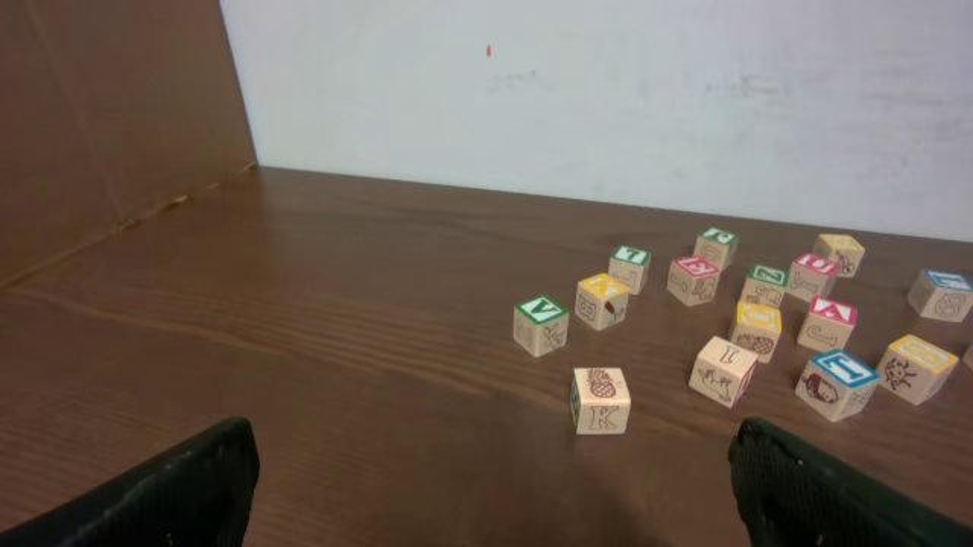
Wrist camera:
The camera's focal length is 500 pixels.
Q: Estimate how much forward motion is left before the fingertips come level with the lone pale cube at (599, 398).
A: About 15.8 cm.
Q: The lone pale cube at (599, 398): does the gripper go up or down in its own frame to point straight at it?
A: Down.
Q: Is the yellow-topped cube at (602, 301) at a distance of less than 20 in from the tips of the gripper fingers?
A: Yep.
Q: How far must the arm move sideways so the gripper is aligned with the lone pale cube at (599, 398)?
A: Right 6.5 cm.
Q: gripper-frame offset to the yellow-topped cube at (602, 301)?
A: Right 8.6 cm / down 11.3 cm / forward 25.9 cm.
